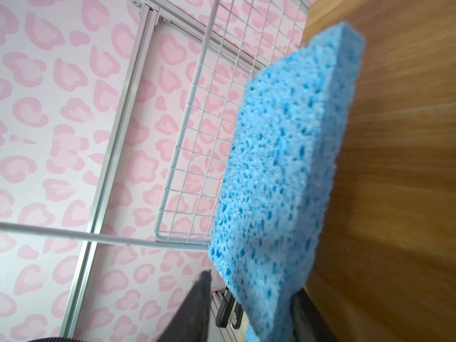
Tell me whether the blue sponge @ (298, 95) is above or below the gripper axis in the wrist view, and how far.
A: 7.8 centimeters up
B: 7.8 centimeters down
A
Need the left-right offset of the blue sponge @ (298, 95) wrt the fingertips.
A: 2.3 centimeters left
B: 2.3 centimeters right
B
How much reach is still needed along the approach axis to get level with the blue sponge @ (298, 95)?
A: 2.5 centimeters
B: 0.7 centimeters
C: 4.7 centimeters
D: 1.3 centimeters
A
